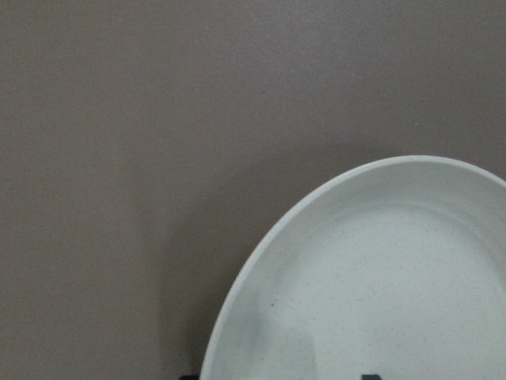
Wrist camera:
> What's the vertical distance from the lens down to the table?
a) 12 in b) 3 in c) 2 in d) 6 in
d
